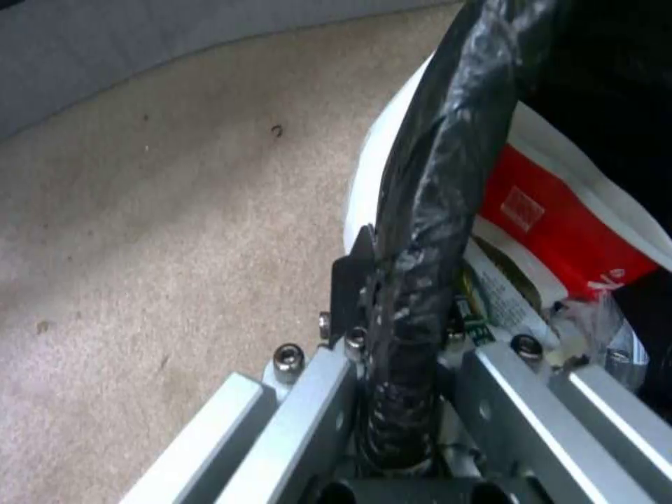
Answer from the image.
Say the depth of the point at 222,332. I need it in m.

0.410 metres

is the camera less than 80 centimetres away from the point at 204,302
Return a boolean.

True

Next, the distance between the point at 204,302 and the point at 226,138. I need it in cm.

17.9 centimetres

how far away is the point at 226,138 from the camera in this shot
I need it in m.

0.483 metres

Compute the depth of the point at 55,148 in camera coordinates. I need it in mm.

518 millimetres

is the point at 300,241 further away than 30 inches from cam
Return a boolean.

False

